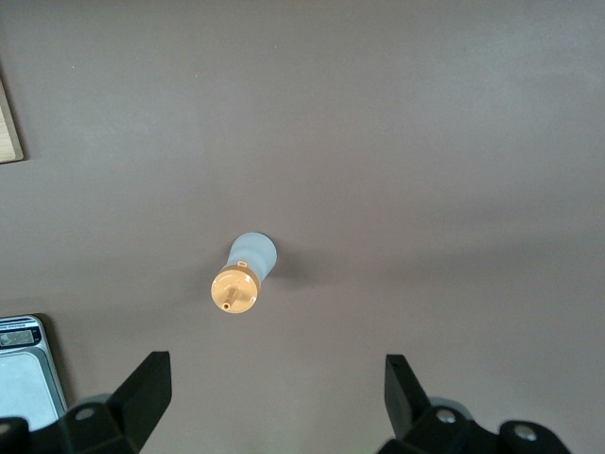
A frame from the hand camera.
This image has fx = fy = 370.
How far must the jaws travel forward to reach the level of the sauce bottle at (243,274), in millimetres? Leave out the unit.

244

Which way is the sauce bottle at (243,274) from the gripper, left or right?

left

